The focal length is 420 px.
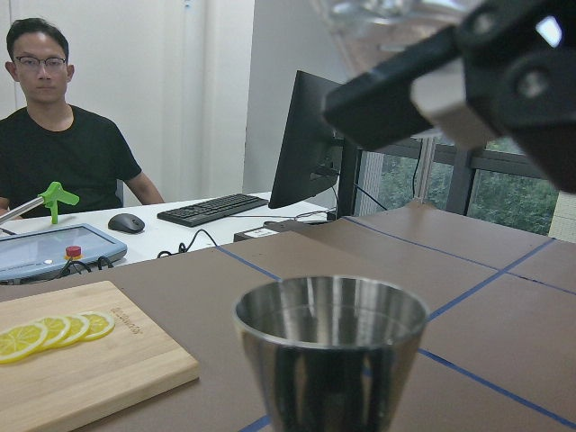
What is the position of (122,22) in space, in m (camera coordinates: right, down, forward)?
(-0.965, -1.145, 2.432)

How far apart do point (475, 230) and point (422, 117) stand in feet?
3.60

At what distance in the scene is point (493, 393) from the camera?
443 millimetres

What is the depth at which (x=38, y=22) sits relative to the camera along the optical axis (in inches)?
53.69

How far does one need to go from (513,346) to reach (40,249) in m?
0.91

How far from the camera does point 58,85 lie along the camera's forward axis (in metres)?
1.40

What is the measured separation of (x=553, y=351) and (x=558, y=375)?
61 millimetres

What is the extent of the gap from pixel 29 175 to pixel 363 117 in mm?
1608

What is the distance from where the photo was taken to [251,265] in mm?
729

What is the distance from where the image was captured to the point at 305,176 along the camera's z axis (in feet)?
3.60

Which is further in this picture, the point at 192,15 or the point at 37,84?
the point at 192,15

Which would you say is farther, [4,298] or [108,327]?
[4,298]

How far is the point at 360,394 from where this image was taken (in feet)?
0.64

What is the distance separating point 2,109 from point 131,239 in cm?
157.4

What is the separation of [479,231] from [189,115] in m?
1.94

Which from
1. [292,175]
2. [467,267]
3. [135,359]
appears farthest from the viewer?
[292,175]

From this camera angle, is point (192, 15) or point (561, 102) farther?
point (192, 15)

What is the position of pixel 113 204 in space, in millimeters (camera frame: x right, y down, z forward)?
(-689, -54, 1650)

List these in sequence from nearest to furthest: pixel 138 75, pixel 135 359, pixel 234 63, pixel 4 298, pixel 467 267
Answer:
1. pixel 135 359
2. pixel 4 298
3. pixel 467 267
4. pixel 234 63
5. pixel 138 75

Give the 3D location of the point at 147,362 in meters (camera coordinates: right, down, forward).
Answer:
(-0.140, 0.143, 0.414)

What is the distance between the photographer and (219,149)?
256.4cm

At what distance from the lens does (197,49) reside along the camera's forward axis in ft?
8.10

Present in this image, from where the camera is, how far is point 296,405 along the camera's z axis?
0.20 meters
